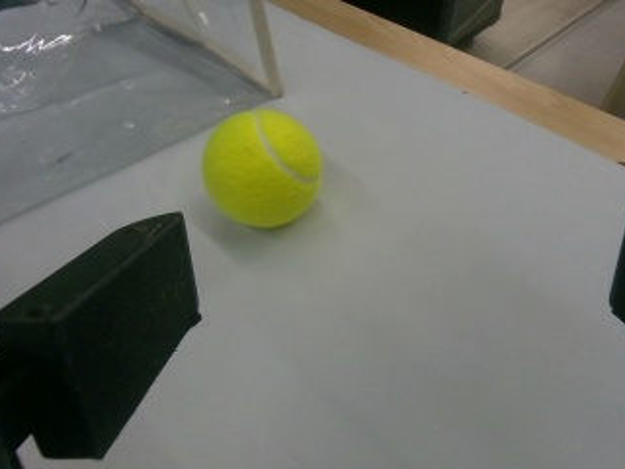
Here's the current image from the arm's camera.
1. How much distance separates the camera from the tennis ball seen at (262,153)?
21.8 cm
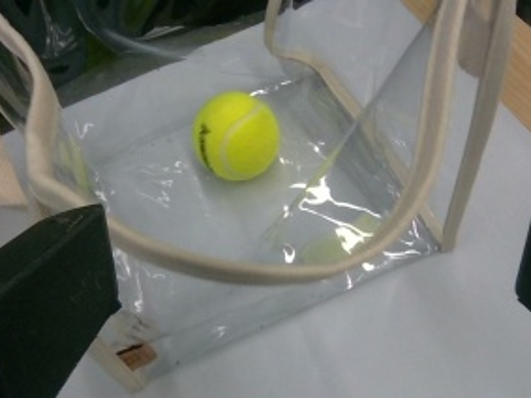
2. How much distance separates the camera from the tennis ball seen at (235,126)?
30.1 cm
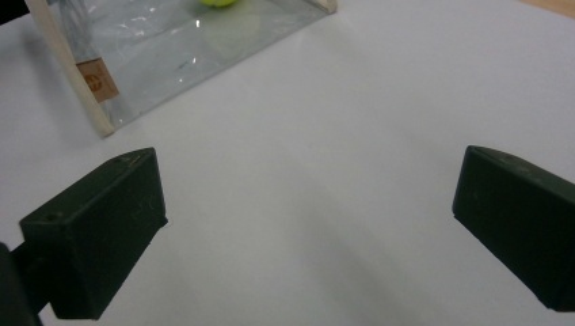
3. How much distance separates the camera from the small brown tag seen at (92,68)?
21.3 cm
